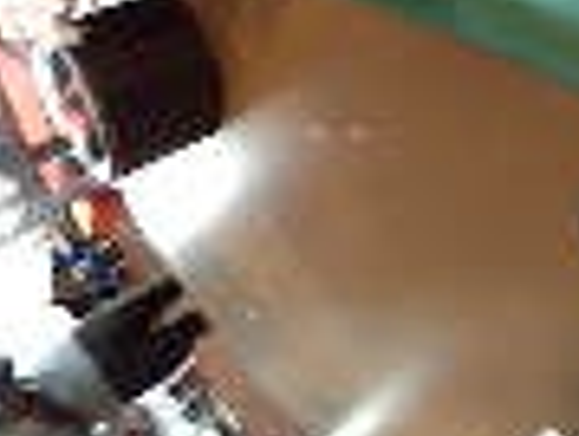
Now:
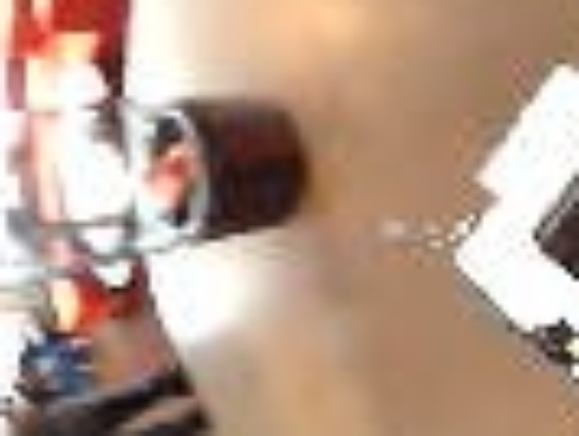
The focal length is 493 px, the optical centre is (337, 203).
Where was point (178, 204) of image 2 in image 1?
[91, 141]
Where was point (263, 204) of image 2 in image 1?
[186, 121]
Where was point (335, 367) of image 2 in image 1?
[299, 275]
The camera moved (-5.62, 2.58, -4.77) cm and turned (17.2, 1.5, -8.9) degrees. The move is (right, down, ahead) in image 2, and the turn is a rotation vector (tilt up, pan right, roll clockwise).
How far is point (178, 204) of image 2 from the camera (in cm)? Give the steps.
Same point in image 1: (91, 141)
Lens distortion: too large to triangulate
Depth ≈ 36.9 cm
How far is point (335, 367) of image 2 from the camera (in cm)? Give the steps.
Same point in image 1: (299, 275)
Lens distortion: small
Corrected for the turn = (299, 275) rotated by (-17.2, -1.5, 8.9) degrees = (258, 429)
Disparity in x = 258 − 335 = -77 px
Pixels from centre = 258 − 337 = -79 px
Depth = (focal length × move right − pixels from centre × move ahead) ÷ disparity = (493 × (-5.62) − (-79) × (-4.77)) ÷ (-77) = (-2770.66 − 376.83) ÷ (-77) = -3147.49 ÷ (-77) = 40.9 cm
